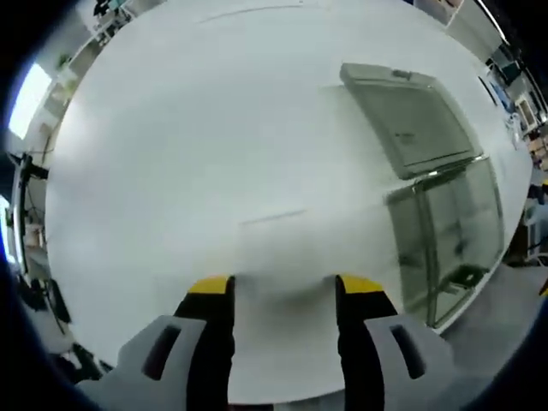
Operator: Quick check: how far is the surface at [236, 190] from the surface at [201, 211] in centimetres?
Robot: roughly 3.3 cm
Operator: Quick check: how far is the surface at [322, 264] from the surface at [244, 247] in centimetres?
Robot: roughly 5.9 cm
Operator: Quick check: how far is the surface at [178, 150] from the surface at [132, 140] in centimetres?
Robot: roughly 7.7 cm
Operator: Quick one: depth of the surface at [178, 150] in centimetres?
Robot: It's about 14.1 cm away.
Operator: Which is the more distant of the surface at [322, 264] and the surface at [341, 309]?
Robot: The surface at [322, 264] is the more distant one.
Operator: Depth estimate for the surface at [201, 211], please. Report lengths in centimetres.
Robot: The surface at [201, 211] sits about 13.2 cm away.
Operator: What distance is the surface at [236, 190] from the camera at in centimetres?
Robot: About 13.5 cm.
